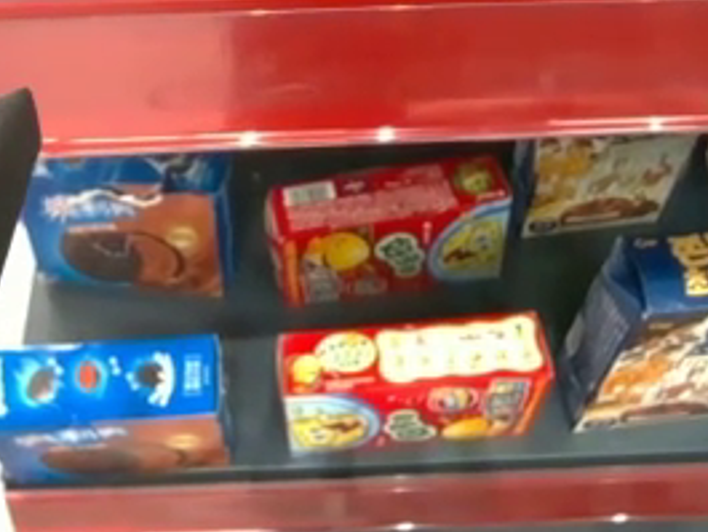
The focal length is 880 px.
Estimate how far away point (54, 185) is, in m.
0.555
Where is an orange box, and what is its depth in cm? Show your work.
Location: (407, 383)
Edges: (284, 394), (550, 372)
Size in the image = sqrt((550 - 284)^2 + (394 - 372)^2) = 267 px
True size: about 15.0 cm
Depth = focal length * true size / size in the image = 880 * 15.0 / 267 = 49.4 cm
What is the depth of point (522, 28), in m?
0.214
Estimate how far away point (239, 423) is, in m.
0.548
